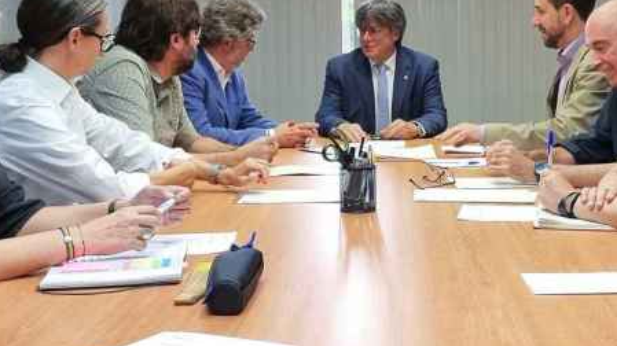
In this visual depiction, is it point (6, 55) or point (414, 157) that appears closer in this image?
point (6, 55)

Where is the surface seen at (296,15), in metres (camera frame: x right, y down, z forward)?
(-0.08, -1.01, 6.06)

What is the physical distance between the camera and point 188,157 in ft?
10.5

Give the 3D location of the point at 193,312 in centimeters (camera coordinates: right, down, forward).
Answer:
(-18, 22, 155)

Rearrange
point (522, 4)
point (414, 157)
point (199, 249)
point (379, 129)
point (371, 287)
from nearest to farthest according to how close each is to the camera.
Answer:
point (371, 287) → point (199, 249) → point (414, 157) → point (379, 129) → point (522, 4)

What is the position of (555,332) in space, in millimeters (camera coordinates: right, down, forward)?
(358, 232, 1363)

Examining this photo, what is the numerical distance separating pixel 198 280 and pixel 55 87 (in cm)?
136

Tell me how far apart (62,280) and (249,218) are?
71cm

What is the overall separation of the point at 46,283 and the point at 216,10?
9.82 feet

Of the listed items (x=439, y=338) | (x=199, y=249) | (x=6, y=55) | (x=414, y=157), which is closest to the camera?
(x=439, y=338)

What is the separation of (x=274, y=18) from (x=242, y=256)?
4542 mm

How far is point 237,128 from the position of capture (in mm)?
4965

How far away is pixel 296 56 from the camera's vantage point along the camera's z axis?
20.1 feet

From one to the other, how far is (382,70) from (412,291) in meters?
3.39

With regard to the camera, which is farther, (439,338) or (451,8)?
(451,8)

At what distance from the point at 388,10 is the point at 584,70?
1.47 meters

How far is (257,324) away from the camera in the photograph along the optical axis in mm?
1464

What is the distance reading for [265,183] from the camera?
118 inches

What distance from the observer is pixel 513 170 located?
2912 millimetres

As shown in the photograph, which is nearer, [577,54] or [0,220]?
[0,220]

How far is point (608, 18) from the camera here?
8.98ft

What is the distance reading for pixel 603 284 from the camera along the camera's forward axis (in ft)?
5.26

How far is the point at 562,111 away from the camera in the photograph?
3.53 metres
